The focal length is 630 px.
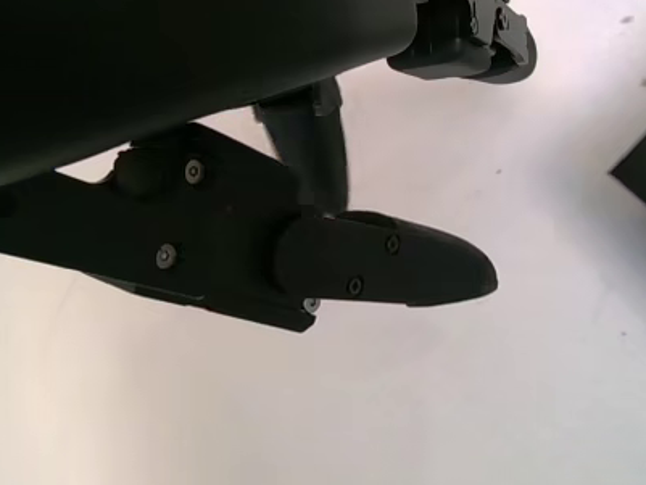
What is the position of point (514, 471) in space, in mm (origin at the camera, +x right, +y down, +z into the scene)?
(73, 87, 243)

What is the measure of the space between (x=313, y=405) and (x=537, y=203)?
0.137m

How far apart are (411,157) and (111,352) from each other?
0.682 ft

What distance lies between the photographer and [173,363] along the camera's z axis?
340mm

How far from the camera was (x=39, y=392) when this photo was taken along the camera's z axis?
15.79 inches

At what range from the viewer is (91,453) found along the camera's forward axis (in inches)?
14.80

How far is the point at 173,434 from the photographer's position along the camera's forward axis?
1.116 feet

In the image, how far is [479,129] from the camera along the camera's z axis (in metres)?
0.250

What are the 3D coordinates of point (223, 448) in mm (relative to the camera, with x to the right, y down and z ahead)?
(-48, 100, 322)

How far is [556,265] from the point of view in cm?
23.3

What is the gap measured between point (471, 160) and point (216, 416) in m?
0.178

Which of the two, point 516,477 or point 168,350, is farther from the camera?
point 168,350

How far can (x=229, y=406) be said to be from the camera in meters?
0.319

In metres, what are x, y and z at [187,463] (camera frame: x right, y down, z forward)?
(-0.068, 0.111, 0.335)

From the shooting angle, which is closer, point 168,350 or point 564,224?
point 564,224

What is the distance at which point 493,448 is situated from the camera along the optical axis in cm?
25.1

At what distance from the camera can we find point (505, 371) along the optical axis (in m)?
0.248

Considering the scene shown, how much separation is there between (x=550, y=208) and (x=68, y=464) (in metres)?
0.311

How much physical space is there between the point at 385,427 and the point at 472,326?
61 mm

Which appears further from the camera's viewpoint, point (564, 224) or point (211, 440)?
point (211, 440)
